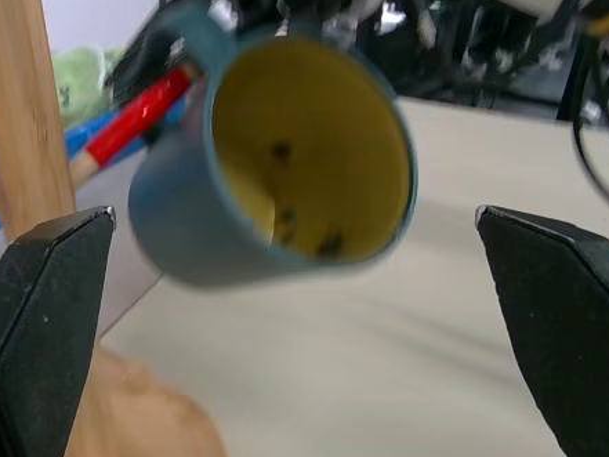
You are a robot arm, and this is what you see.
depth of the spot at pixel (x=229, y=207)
5.8 in

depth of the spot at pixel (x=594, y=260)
3.1 in

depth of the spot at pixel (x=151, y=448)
10.4 in

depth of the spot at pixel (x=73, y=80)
21.1 in

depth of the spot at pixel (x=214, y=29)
6.5 in

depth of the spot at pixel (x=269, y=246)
6.0 in

